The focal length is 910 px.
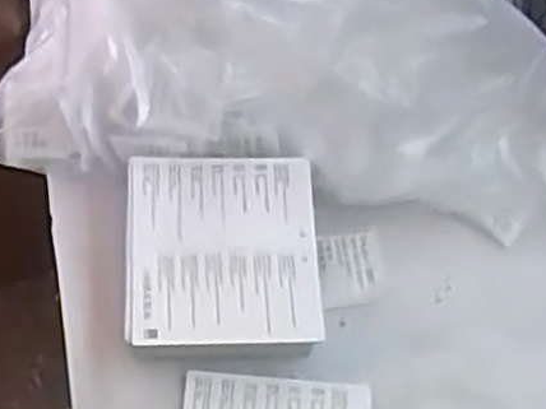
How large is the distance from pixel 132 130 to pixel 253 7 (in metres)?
0.085

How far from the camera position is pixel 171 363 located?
1.435ft

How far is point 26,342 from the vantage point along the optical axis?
135.3 centimetres

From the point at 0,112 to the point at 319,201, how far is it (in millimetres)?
170

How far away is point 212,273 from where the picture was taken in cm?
43.7

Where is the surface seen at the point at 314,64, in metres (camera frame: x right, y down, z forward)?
(0.018, -0.063, 0.420)

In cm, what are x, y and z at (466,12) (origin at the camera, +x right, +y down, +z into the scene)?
(8.7, -8.7, 42.5)

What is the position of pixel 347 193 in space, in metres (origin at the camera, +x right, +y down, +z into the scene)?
(0.038, -0.006, 0.476)

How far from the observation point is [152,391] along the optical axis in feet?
1.420

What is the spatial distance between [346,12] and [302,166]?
86 millimetres

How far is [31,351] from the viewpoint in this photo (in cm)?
135.6

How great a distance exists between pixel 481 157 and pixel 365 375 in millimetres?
120

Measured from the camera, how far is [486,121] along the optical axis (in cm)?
44.3

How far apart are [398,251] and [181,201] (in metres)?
0.117

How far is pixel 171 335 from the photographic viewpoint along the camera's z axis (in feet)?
1.364

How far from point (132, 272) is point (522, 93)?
0.682 feet

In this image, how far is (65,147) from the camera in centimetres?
46.7

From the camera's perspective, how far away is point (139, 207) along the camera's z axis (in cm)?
45.3
